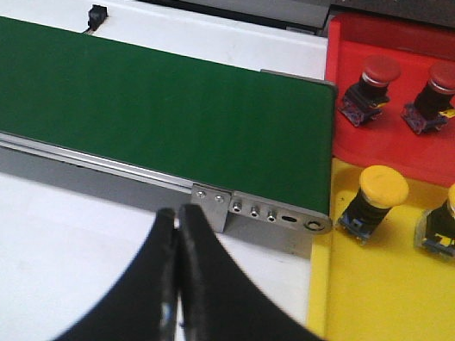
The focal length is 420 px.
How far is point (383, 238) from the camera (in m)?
0.393
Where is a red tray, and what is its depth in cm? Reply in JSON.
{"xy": [383, 142], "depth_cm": 46.4}
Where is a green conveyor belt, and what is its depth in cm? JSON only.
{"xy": [202, 121], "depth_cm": 39.0}
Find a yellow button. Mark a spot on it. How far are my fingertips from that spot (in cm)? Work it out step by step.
Where the fingertips would meet: pixel (187, 240), depth ≈ 11.7 cm
Yellow button: pixel (384, 188), depth ≈ 34.1 cm
Ahead = object depth - fingertip depth = 34.1 - 11.7 = 22.4 cm
Right of the fingertips ≈ 16.3 cm
Down from the fingertips ≈ 1.9 cm
Distance = √(ahead² + right² + down²) = √(22.4² + 16.3² + 1.9²) = 27.8 cm
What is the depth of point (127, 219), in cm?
40.3
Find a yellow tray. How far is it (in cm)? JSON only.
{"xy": [384, 289], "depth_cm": 36.2}
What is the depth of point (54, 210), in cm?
40.6
